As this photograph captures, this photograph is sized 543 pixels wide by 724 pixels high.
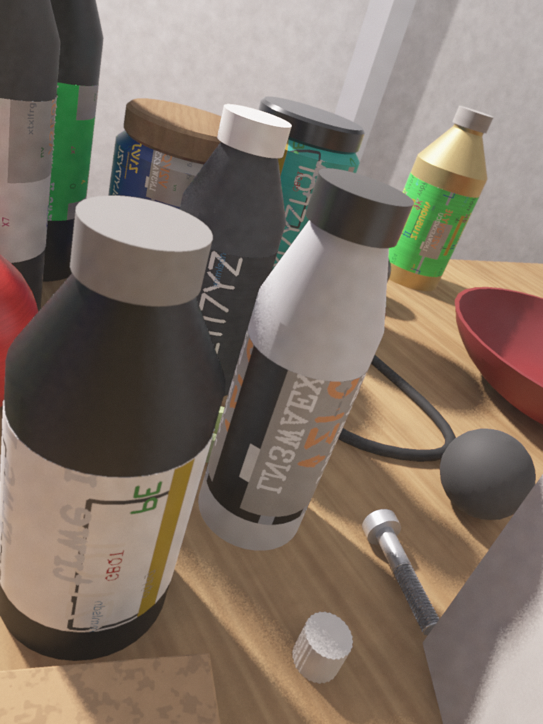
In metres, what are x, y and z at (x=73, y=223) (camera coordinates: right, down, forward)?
(-0.120, -0.084, 0.343)

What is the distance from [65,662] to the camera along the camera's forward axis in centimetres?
16.7

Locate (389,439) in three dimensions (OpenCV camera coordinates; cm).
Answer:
(6.4, 4.2, 31.0)

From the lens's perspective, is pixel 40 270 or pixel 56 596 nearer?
pixel 56 596

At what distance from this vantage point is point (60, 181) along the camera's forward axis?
1.050 feet

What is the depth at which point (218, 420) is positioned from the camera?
0.879 feet

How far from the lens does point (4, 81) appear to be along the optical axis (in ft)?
0.755

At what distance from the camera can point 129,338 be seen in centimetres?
12.2

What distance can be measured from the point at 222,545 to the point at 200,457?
8.5cm

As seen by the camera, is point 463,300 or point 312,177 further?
point 463,300

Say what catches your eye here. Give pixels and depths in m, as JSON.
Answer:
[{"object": "bottle", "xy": [302, 361], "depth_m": 0.176}, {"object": "cap", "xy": [322, 647], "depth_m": 0.178}]

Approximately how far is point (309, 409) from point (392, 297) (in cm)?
32.8

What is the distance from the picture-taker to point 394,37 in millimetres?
2514

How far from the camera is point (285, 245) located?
36.9cm

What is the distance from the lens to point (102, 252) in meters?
0.115

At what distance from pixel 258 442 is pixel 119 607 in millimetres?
67

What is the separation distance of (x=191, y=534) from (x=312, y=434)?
0.067 m

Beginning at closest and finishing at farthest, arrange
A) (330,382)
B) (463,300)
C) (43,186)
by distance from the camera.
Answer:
(330,382) < (43,186) < (463,300)
